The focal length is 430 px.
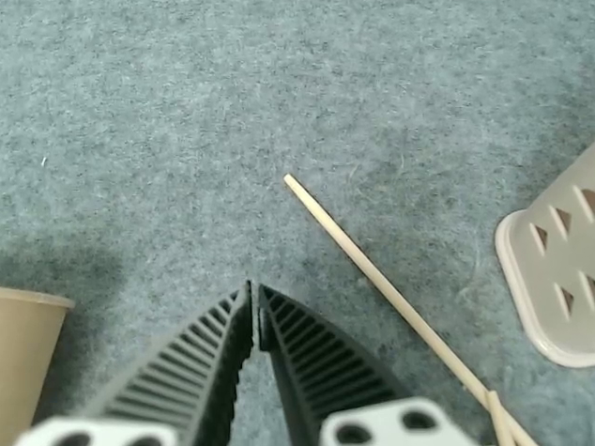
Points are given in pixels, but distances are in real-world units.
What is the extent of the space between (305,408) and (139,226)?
13.4cm

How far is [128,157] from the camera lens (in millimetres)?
199

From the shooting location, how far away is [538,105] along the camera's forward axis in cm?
21.1

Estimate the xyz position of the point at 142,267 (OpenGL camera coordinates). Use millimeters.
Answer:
(-68, -19, -185)

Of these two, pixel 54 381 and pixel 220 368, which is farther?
pixel 54 381

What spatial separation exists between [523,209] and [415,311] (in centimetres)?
6.9

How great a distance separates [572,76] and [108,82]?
0.232m

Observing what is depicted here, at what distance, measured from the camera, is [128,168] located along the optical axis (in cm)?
19.7

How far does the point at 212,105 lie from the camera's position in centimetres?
20.7

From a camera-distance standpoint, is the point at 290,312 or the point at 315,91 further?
the point at 315,91

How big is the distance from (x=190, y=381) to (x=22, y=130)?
17.7 centimetres

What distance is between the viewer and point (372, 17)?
8.85 inches

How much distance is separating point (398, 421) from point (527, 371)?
128mm

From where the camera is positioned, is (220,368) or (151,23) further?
(151,23)

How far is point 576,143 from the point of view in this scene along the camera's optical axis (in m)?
0.205

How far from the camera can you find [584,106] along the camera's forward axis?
211 millimetres

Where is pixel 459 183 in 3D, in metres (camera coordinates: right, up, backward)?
(0.075, 0.018, -0.198)

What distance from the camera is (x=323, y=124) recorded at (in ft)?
0.676

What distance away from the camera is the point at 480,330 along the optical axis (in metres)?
0.179

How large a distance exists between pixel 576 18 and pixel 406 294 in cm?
17.7

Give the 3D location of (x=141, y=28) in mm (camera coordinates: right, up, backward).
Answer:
(-81, 101, -220)
